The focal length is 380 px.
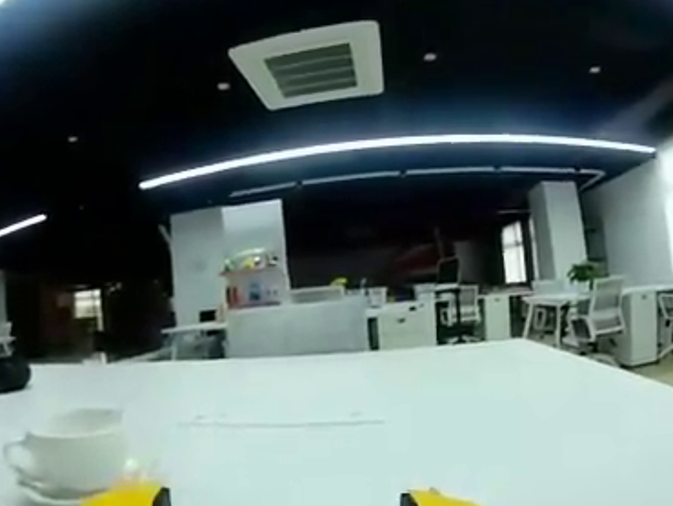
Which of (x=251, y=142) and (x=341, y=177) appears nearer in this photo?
(x=251, y=142)

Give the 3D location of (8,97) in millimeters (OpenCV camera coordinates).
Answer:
(-2367, -1335, 1937)

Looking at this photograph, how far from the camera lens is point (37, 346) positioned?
4042 millimetres

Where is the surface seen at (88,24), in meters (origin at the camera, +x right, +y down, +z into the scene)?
(-1.392, -1.474, 1.662)

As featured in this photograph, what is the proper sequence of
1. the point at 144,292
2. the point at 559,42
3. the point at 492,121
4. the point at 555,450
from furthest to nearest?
the point at 144,292, the point at 492,121, the point at 559,42, the point at 555,450

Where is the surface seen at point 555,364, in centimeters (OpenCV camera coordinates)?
(43.6, 19.6, 64.1)

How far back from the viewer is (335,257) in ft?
16.953

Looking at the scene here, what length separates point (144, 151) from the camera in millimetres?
3502

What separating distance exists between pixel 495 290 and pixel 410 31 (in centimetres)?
405.5

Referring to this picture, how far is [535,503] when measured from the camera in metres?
0.215

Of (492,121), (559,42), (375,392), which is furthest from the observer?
(492,121)

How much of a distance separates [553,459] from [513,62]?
3.128 m

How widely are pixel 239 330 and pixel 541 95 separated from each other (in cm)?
340.8

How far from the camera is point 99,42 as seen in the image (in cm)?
184.9

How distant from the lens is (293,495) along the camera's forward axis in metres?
0.273

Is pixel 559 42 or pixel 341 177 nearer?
pixel 559 42

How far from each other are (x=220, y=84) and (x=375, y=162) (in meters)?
2.558

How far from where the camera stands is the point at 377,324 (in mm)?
3191

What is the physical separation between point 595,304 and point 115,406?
364.1 centimetres

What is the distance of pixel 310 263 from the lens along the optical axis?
5134mm

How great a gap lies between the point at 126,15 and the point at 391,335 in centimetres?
308.6

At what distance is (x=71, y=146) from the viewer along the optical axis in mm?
2962
